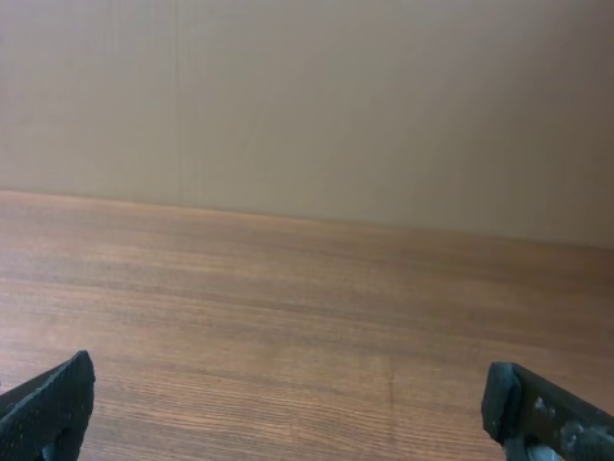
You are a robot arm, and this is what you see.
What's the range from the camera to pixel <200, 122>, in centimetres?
Approx. 59.1 cm.
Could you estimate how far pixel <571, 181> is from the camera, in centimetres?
Approx. 59.3 cm.
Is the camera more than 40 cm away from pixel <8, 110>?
Yes.
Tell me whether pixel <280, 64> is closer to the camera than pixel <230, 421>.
No.
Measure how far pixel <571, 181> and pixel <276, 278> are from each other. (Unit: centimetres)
Approx. 44.2 cm.
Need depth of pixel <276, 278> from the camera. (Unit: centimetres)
Approx. 48.2 cm.
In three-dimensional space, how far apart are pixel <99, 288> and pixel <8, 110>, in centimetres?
Approx. 37.1 cm.
